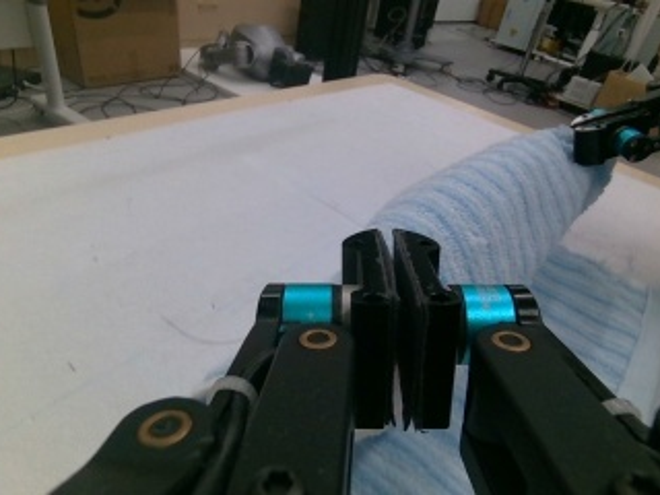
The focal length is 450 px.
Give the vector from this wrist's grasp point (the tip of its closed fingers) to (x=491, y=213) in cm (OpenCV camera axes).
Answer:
(5.8, -2.2, 8.0)

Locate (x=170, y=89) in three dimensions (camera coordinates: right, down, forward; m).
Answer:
(-0.797, -0.788, 2.252)

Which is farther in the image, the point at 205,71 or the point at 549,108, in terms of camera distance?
the point at 549,108

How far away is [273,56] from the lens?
239.8 centimetres

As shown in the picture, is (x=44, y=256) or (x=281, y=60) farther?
(x=281, y=60)

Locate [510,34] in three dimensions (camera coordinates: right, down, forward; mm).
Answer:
(1703, -2014, 4152)

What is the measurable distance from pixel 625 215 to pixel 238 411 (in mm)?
432

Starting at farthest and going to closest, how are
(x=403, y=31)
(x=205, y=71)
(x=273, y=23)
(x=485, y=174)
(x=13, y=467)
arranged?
(x=403, y=31) > (x=273, y=23) > (x=205, y=71) > (x=485, y=174) > (x=13, y=467)

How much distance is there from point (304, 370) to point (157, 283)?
0.624 feet

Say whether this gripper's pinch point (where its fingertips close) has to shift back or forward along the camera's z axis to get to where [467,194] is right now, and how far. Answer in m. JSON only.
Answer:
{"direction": "forward", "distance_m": 0.076}

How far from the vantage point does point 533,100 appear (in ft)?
10.632

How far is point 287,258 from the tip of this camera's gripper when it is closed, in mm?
158

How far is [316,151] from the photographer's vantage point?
396 mm

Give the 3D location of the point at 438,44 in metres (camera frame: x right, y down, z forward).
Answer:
(0.988, -1.853, 4.043)

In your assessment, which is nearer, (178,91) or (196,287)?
(196,287)

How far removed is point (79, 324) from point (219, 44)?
103.93 inches

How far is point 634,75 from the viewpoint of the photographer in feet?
8.720

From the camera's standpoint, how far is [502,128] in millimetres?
531

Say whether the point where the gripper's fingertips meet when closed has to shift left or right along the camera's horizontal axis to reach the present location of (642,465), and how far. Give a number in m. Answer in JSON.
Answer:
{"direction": "right", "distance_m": 0.021}

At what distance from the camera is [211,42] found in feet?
9.078

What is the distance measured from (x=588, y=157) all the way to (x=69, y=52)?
2.387 m

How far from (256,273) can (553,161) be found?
0.566 feet

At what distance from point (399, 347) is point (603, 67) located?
3.739m

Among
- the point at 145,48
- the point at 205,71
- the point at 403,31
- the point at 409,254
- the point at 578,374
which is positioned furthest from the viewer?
the point at 403,31

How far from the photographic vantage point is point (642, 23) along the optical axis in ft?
9.652

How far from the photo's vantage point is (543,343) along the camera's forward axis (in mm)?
69

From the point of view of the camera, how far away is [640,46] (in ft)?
9.801
